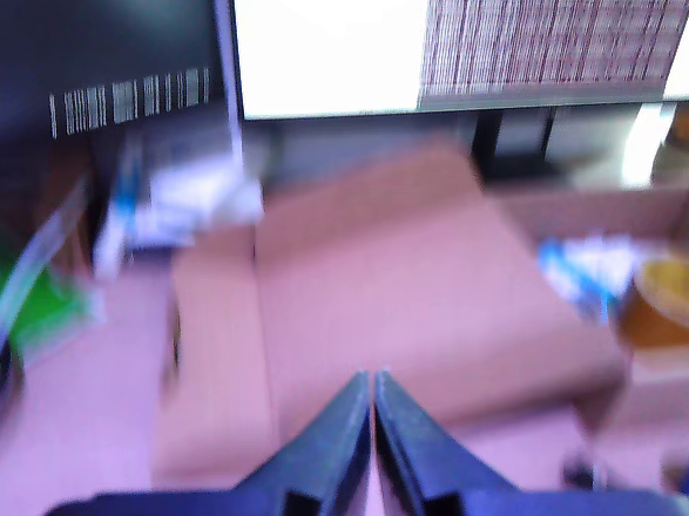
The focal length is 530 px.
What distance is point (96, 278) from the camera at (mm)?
427mm.

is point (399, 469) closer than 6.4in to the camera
Yes.

